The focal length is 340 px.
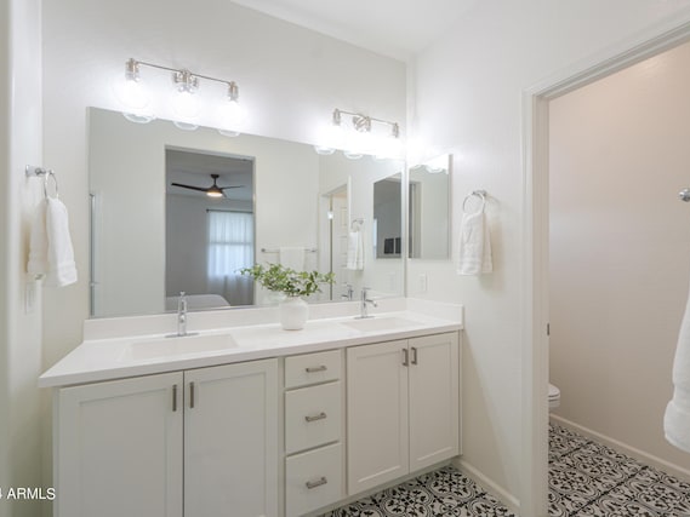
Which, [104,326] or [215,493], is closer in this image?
[215,493]

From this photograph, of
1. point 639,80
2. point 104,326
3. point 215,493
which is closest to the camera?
point 215,493

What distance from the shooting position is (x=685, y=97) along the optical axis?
70.8 inches

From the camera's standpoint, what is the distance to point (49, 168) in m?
1.56

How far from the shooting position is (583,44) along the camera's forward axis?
1382mm

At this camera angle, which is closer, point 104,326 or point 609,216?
point 104,326

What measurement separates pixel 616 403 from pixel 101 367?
2805 millimetres

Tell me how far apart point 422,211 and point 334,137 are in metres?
0.79

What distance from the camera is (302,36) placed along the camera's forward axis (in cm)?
214

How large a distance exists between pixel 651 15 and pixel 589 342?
6.29 feet

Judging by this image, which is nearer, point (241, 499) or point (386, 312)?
point (241, 499)

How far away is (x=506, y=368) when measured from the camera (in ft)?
5.64

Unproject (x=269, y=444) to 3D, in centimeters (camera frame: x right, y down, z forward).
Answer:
(-32, 80, 146)

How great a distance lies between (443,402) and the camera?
191cm

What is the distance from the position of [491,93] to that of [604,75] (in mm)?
555

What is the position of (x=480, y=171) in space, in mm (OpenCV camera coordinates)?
(770, -493, 1884)

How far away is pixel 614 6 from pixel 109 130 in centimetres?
223

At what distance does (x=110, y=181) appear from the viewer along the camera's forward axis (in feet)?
5.46

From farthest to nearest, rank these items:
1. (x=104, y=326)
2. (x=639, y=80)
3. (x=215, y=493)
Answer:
(x=639, y=80) → (x=104, y=326) → (x=215, y=493)

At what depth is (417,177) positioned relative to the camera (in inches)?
94.7

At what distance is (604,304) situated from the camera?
2.19 metres

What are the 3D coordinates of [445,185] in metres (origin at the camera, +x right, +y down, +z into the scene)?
(0.65, -0.47, 2.14)

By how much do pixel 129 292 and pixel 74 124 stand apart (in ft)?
2.67
